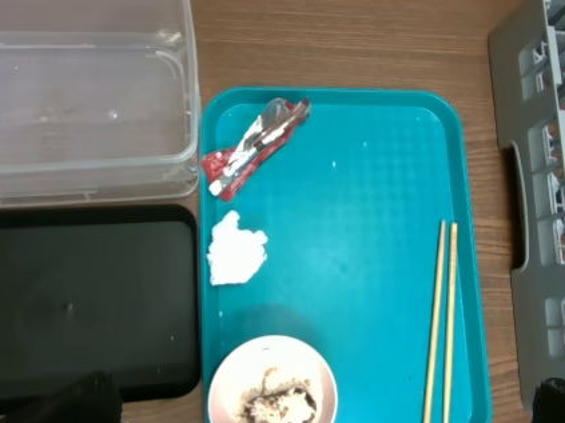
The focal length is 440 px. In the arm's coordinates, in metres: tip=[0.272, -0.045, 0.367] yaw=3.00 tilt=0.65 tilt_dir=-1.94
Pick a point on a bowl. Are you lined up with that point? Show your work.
Bowl: at (269, 352)
Going straight down, the gripper lands at: (266, 336)
Offset right in the image: about 0.005 m
Offset up in the image: about -0.018 m
Image right, in the arm's axes = (cos(yaw), sin(yaw)) = (cos(3.00), sin(3.00)) = (-0.990, 0.141)
Image up, in the arm's axes = (-sin(yaw), cos(yaw)) = (-0.141, -0.990)
Move = offset right * image right + offset up * image up = 0.005 * (-0.990, 0.141) + (-0.018) * (-0.141, -0.990) = (-0.002, 0.019) m
Goal = tip + move = (0.272, -0.045) + (-0.002, 0.019) = (0.270, -0.026) m
Distance to move = sqrt((-0.002)^2 + 0.019^2) = 0.019 m
Lined up (within 0.02 m)? 0.019 < 0.02, so yes
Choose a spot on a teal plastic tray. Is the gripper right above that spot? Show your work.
Teal plastic tray: at (349, 198)
Going straight down, the gripper lands at: (266, 336)
Offset right in the image: about 0.090 m
Offset up in the image: about 0.153 m
Image right, in the arm's axes = (cos(yaw), sin(yaw)) = (cos(3.00), sin(3.00)) = (-0.990, 0.141)
Image up, in the arm's axes = (-sin(yaw), cos(yaw)) = (-0.141, -0.990)
Move = offset right * image right + offset up * image up = 0.090 * (-0.990, 0.141) + 0.153 * (-0.141, -0.990) = (-0.111, -0.139) m
Goal = tip + move = (0.272, -0.045) + (-0.111, -0.139) = (0.161, -0.184) m
Distance to move = sqrt((-0.111)^2 + (-0.139)^2) = 0.178 m
Lined up (within 0.02 m)? 0.178 >= 0.02, so no
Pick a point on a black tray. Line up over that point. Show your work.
Black tray: at (50, 298)
Going straight down, the gripper lands at: (266, 336)
Offset right in the image: about -0.214 m
Offset up in the image: about 0.032 m
Image right, in the arm's axes = (cos(yaw), sin(yaw)) = (cos(3.00), sin(3.00)) = (-0.990, 0.141)
Image up, in the arm's axes = (-sin(yaw), cos(yaw)) = (-0.141, -0.990)
Move = offset right * image right + offset up * image up = -0.214 * (-0.990, 0.141) + 0.032 * (-0.141, -0.990) = (0.207, -0.062) m
Goal = tip + move = (0.272, -0.045) + (0.207, -0.062) = (0.479, -0.107) m
Distance to move = sqrt(0.207^2 + (-0.062)^2) = 0.216 m
Lined up before the move (within 0.02 m)? 0.216 >= 0.02, so no
